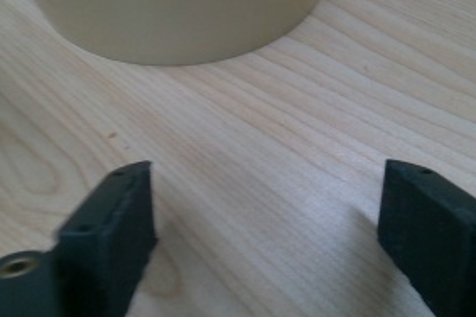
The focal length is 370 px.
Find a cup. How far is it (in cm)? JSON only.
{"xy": [151, 10], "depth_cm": 11.7}
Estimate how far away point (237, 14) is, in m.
0.12
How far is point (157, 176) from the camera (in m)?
0.12
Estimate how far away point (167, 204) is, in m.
0.11
